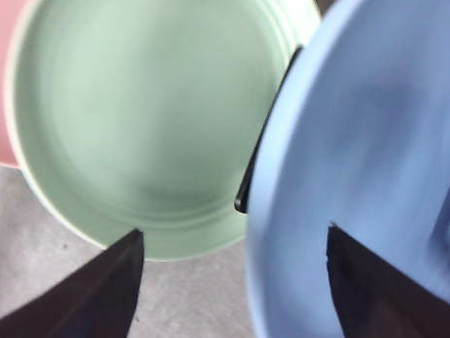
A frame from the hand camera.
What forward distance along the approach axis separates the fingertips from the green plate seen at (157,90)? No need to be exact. The green plate seen at (157,90) is 15 cm ahead.
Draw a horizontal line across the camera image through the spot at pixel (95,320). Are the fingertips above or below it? In the camera image, the fingertips are above the spot at pixel (95,320).
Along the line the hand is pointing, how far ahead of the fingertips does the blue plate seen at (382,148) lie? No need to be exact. 7 cm forward.
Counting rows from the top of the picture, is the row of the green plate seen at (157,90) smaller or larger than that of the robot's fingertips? The row number is smaller for the green plate seen at (157,90).
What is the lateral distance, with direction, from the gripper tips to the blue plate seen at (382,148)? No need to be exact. That's 6 cm right.
